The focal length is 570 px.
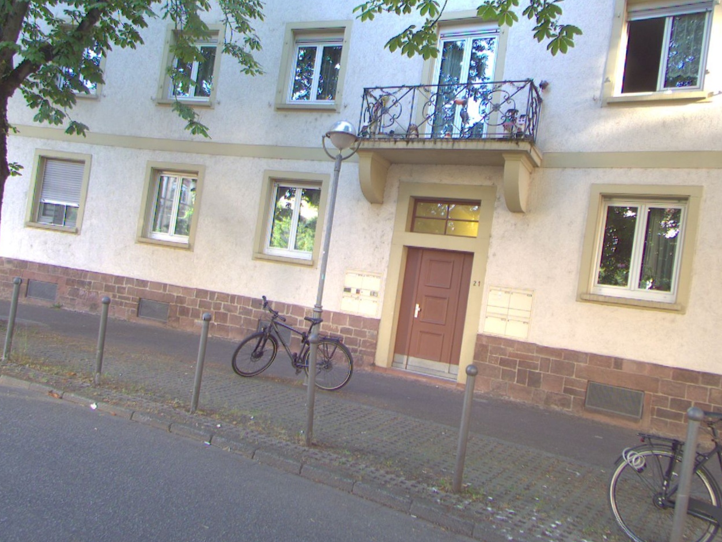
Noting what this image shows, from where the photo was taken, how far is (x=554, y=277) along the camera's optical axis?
922cm

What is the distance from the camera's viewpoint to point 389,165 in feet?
35.2

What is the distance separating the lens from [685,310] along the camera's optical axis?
823 cm

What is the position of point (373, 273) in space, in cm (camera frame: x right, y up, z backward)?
(22, -4, -1072)

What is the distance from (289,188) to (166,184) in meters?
3.41

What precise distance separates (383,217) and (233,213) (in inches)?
132

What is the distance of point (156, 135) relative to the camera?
1276cm

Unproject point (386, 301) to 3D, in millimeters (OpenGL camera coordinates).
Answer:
(471, -552, -10565)

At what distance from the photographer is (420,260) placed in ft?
34.8

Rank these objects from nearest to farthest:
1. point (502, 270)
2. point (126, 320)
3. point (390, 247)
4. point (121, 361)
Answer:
point (121, 361)
point (502, 270)
point (390, 247)
point (126, 320)

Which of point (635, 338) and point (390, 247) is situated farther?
point (390, 247)

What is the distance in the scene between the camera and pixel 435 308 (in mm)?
10402

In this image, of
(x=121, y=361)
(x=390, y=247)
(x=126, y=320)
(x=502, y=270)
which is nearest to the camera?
(x=121, y=361)

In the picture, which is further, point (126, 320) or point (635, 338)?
point (126, 320)

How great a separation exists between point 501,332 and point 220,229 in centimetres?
620

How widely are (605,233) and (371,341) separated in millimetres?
4363

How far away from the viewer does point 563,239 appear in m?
9.23

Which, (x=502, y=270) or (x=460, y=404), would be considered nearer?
(x=460, y=404)

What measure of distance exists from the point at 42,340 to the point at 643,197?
9.59m

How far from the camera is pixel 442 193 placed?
10269 millimetres

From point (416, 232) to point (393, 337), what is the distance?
1941 mm

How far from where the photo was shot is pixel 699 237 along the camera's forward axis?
27.1ft

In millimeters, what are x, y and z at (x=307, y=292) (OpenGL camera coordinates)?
(-1051, -398, -11207)
